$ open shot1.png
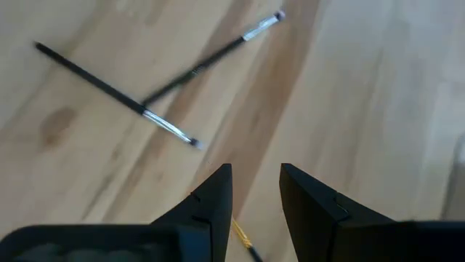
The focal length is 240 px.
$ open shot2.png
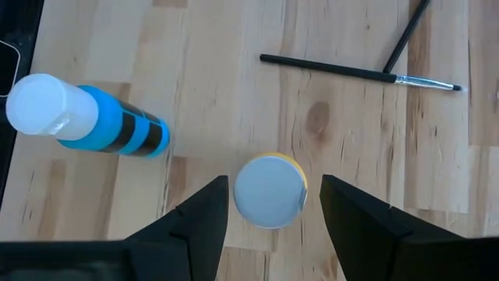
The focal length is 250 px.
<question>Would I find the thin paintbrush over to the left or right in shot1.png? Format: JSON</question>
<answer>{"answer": "left"}</answer>
